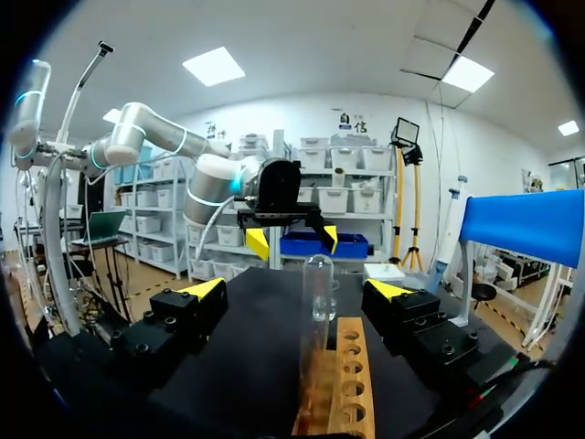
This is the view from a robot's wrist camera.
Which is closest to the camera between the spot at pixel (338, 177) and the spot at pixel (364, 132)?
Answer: spot at pixel (338, 177)
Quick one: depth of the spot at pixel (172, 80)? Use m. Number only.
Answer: 1.69
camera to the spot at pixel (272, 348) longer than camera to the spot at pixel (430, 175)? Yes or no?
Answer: No
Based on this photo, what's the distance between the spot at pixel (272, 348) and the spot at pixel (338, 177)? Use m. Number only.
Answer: 1.52
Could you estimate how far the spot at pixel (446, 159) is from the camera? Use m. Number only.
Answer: 1.99
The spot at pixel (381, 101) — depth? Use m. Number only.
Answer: 2.14
